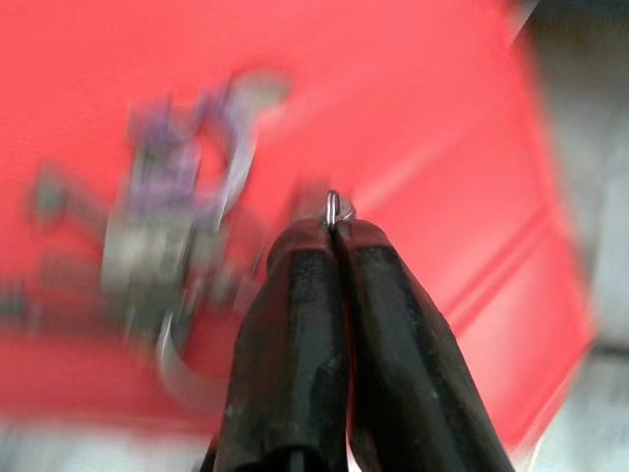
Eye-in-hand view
Prompt: From this vantage point, how far off is pixel x=314, y=87 (inches)? Roughly is fine. Digits only.
Response: 6

Prompt: By what amount is pixel x=485, y=253 deeper than pixel x=416, y=297 (inches)? Roughly is fine. Digits only.
Response: 3

Prompt: How distant is pixel x=150, y=180 from pixel x=485, y=253 (inches)? Roughly is fine. Digits only.
Response: 4

Prompt: Tell me: pixel x=119, y=303 or pixel x=315, y=88, which is nearer the camera?
Response: pixel x=119, y=303

Prompt: I want the one farther from the camera, pixel x=150, y=180 or pixel x=571, y=80.
Response: pixel x=571, y=80

Prompt: Could you tell me how far apart pixel x=119, y=303 and pixel x=314, y=87 really are (inches)? Roughly is fine. Digits only.
Response: 4

